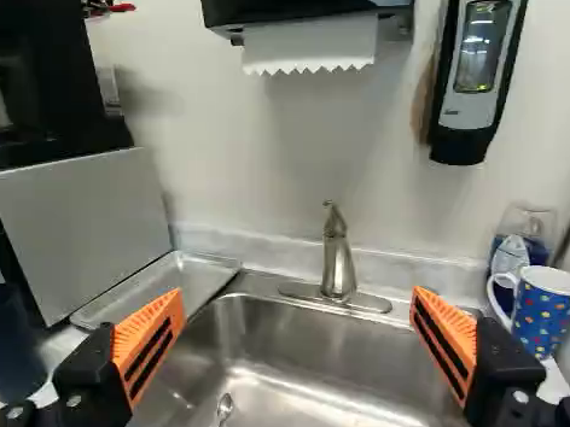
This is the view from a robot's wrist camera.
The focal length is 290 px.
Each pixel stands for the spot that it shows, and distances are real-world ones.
Prompt: From the point at (156,153), how far is the point at (428,249)? Tell me briefly.
Response: My estimate is 73.8 cm.

Prompt: The point at (370,358) nearer to the lens than the point at (563,366)?
Response: No.

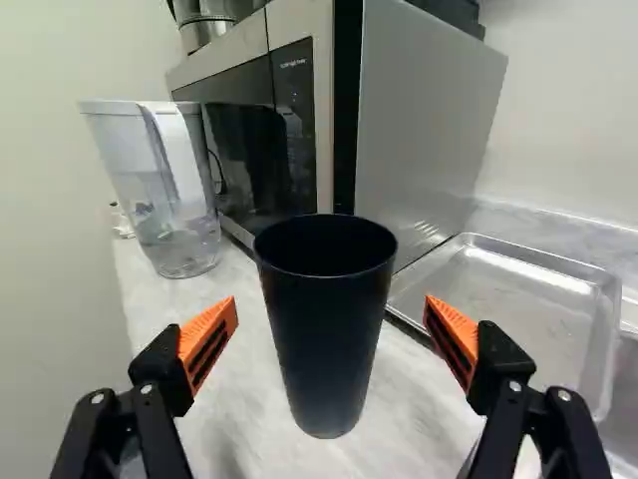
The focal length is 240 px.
Prompt: From the point at (437,208), how far is the metal tray at pixel (518,289)? Tell me briefly.
Response: My estimate is 17.5 cm.

Prompt: The metal tray at pixel (518,289) nearer to the lens than the black cup at pixel (325,339)?
Response: No.

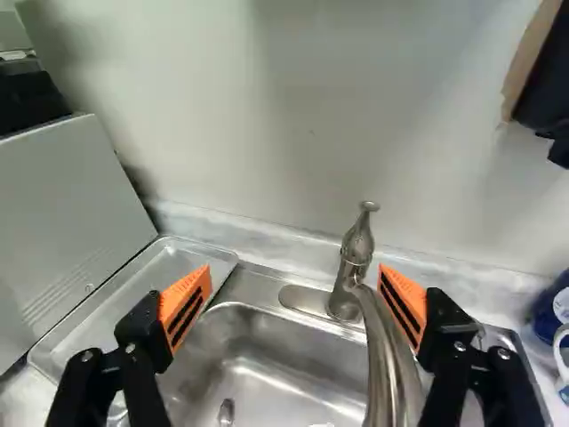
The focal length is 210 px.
Prompt: From the point at (407,326), how far is the silver curved faucet at pixel (354,258)? Tell me briefly.
Response: My estimate is 16.6 cm.

Prompt: The point at (83,143) nearer to the lens than the silver curved faucet at pixel (354,258)?
Response: No.

